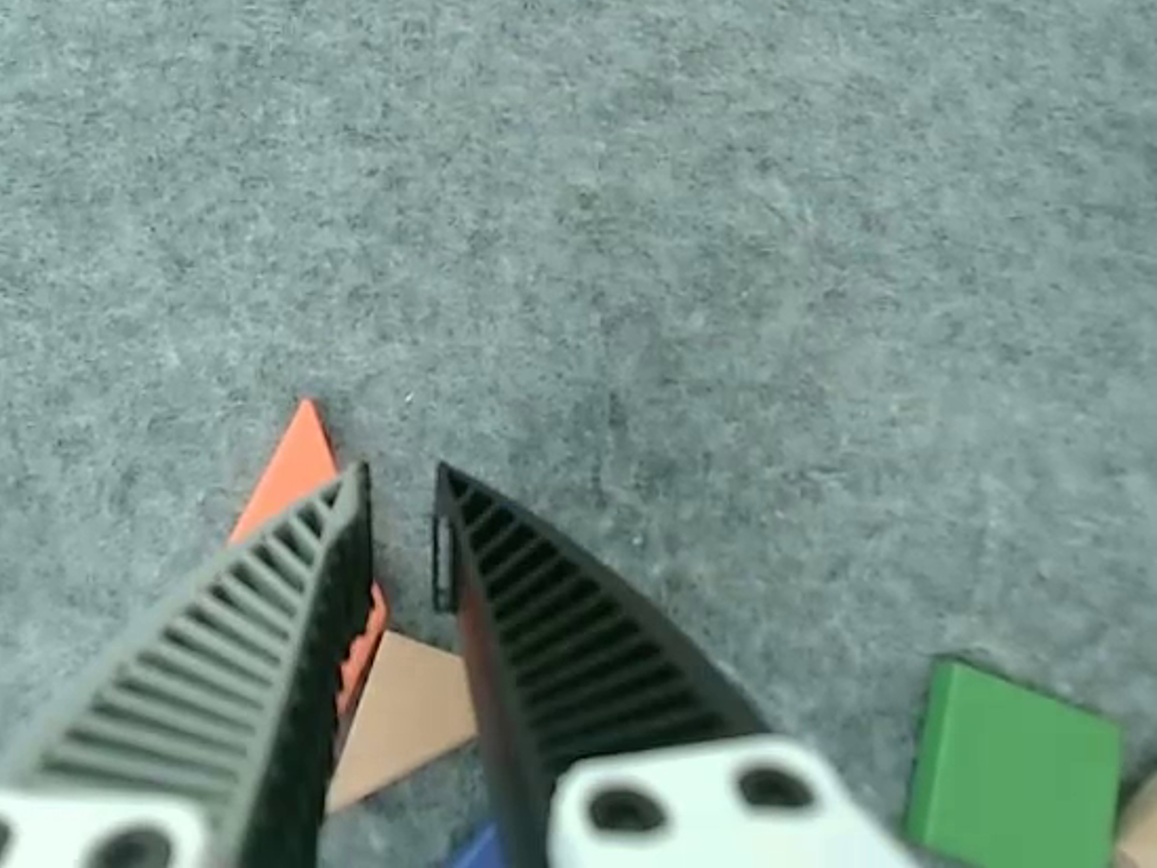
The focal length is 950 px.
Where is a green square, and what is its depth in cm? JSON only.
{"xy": [1018, 767], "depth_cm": 18.2}
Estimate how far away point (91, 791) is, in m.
0.075
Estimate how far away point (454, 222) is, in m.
0.227
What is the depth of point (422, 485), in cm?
20.1
